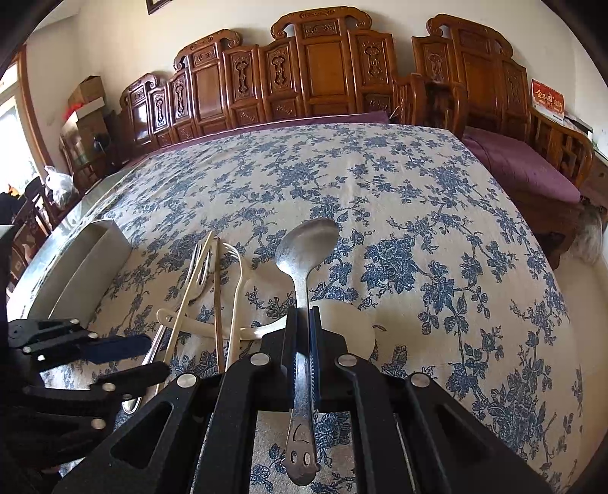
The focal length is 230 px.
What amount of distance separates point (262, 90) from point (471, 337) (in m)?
1.34

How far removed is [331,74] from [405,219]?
1083 millimetres

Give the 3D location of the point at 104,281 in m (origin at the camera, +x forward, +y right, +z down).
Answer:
(0.221, -0.257, 0.032)

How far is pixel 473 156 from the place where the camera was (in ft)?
1.08

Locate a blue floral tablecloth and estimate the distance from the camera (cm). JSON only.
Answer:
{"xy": [418, 227], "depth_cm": 21.7}

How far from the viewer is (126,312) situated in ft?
0.64

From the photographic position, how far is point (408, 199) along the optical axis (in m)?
0.25

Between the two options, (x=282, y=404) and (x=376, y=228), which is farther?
(x=376, y=228)

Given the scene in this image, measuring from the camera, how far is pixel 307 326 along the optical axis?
0.11 meters

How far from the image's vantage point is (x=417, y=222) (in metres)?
0.22

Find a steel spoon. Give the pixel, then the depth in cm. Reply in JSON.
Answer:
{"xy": [308, 243], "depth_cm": 14.7}

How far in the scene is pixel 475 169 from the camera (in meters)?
0.29

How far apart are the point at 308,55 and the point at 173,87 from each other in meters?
0.93

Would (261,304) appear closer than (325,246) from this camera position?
No

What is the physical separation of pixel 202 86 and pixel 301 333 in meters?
1.55

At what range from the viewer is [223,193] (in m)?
0.33

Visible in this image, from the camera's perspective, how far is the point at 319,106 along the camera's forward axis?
1.00m

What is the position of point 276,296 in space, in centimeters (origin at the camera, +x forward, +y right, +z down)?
(18.8, -2.1, 3.2)

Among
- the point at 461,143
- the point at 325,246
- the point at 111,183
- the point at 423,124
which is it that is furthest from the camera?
the point at 111,183
